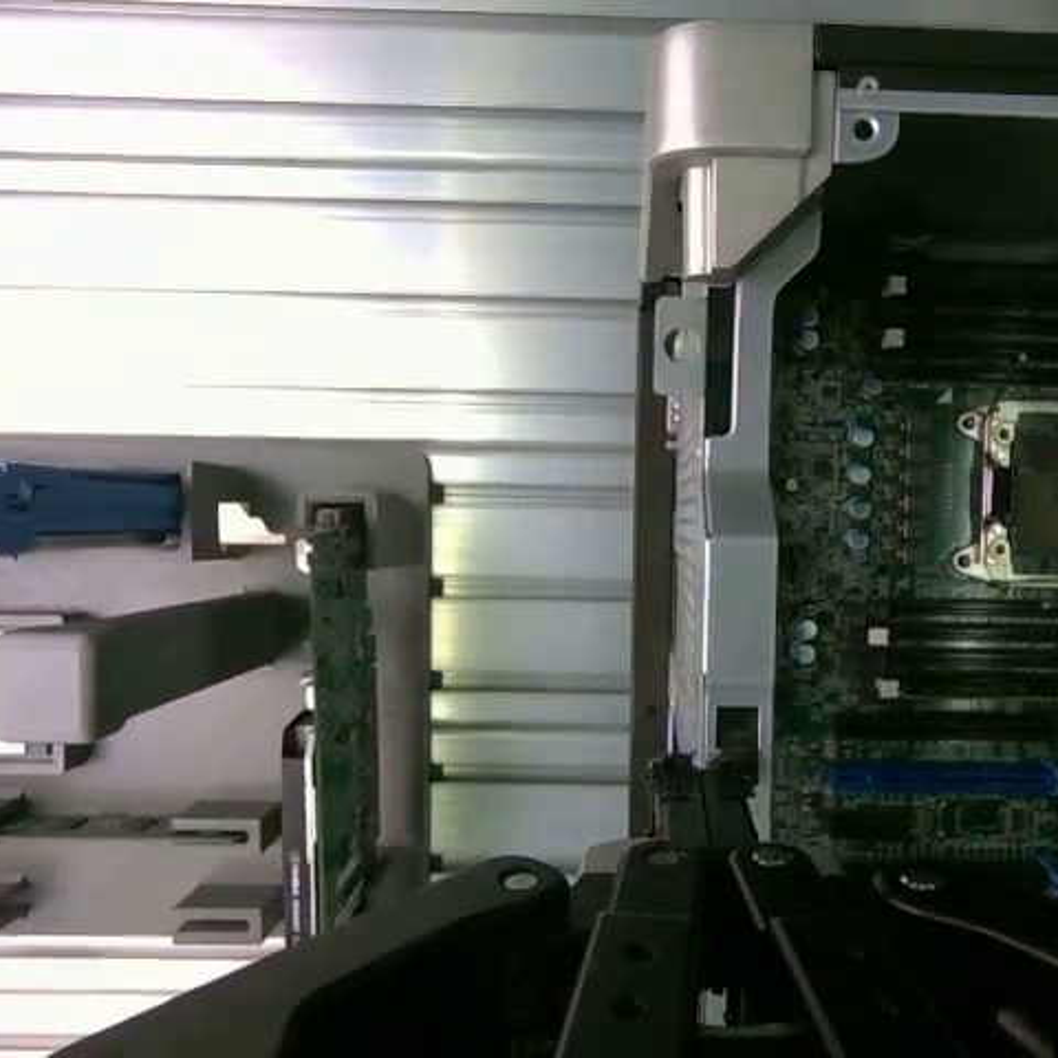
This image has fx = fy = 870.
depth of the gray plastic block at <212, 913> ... 34.2 cm.
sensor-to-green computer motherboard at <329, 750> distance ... 29.4 cm.
